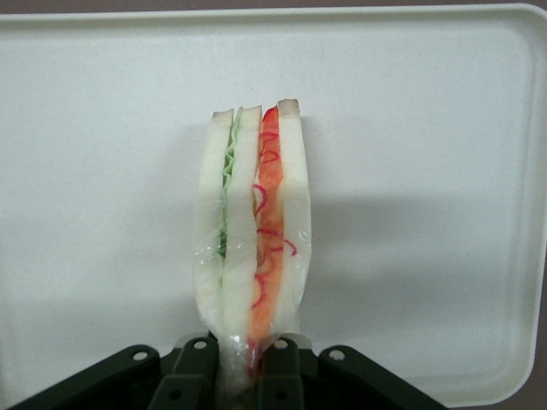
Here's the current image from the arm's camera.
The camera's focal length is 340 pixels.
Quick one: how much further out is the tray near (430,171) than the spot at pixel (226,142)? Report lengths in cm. 5.5 centimetres
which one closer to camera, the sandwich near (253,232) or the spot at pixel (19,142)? the sandwich near (253,232)
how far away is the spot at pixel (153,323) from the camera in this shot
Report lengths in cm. 22.9 centimetres
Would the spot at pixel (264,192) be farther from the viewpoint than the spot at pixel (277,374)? yep
